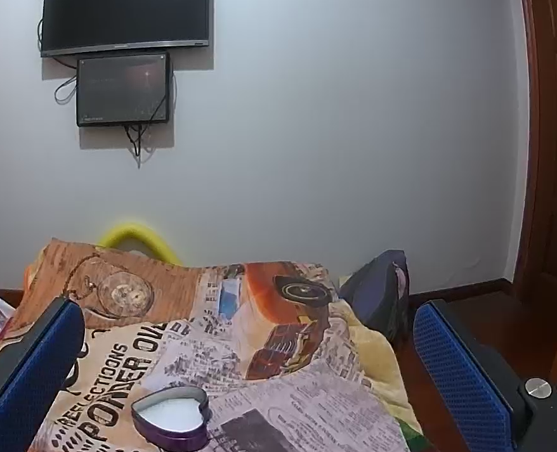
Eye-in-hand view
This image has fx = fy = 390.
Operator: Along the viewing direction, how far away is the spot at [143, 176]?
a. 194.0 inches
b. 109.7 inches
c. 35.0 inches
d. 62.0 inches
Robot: d.
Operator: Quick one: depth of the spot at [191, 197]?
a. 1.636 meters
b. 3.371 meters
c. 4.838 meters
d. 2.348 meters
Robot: a.
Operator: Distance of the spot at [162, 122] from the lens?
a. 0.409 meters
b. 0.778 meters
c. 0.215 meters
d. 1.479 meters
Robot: d.
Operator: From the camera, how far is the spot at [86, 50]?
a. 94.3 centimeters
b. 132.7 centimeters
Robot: b.
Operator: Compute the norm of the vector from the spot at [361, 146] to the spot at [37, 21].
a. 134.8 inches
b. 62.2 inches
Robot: b.
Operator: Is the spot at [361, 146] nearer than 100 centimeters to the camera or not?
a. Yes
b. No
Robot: b.
